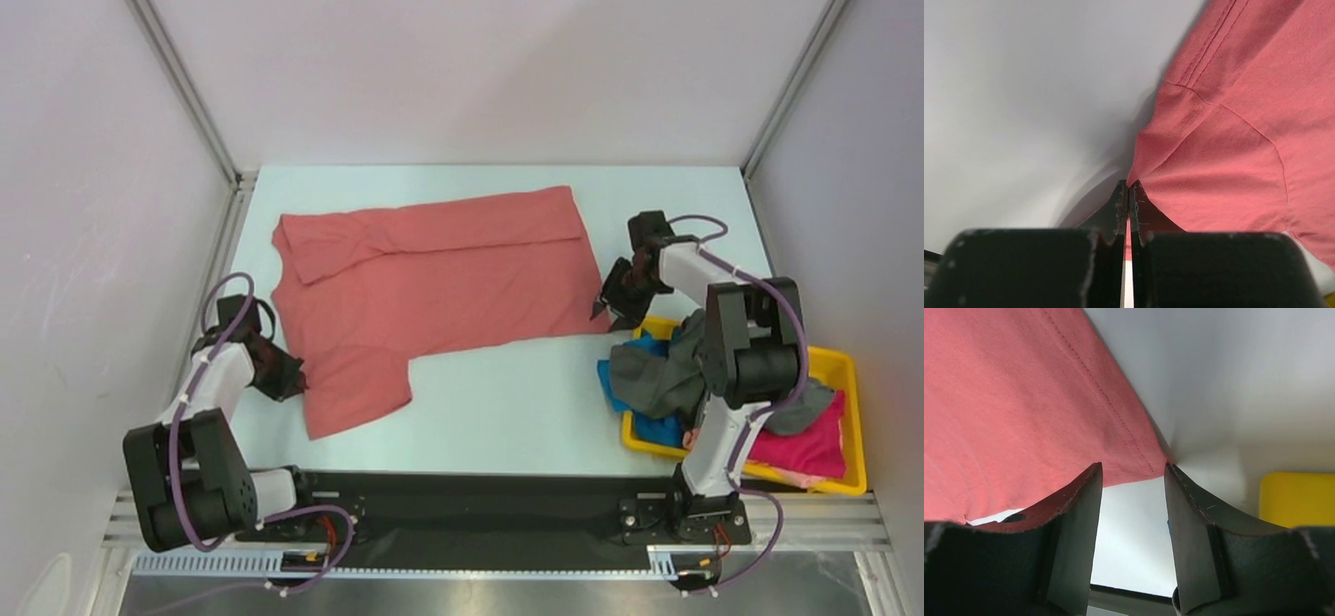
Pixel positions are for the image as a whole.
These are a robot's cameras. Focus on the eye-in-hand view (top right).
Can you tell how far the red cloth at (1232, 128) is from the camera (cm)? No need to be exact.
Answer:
Roughly 16 centimetres.
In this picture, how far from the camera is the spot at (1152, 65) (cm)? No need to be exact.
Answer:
That's 13 centimetres.
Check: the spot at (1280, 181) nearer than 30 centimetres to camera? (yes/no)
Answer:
Yes
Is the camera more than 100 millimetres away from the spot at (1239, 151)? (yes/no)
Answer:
Yes
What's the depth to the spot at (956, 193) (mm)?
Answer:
145 millimetres or so.
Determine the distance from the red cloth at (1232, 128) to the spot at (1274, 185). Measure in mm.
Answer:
~86 millimetres
